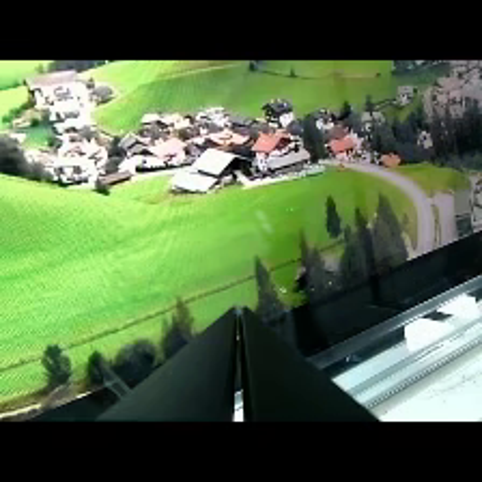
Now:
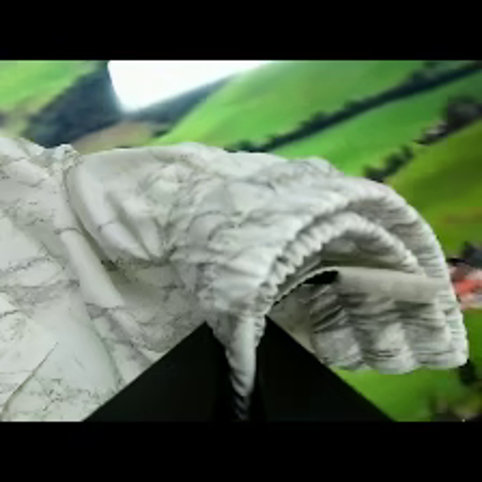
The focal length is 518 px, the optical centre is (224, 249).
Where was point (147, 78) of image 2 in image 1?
out of view
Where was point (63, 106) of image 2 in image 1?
out of view
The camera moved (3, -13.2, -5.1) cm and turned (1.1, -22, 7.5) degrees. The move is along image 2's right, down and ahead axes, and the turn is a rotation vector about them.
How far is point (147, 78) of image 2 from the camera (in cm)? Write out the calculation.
Match in image 1: out of view, so can't triangulate
Depth ~ 35.1 cm
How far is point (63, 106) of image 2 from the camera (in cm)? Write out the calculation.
Match in image 1: out of view, so can't triangulate
Depth ~ 34.3 cm
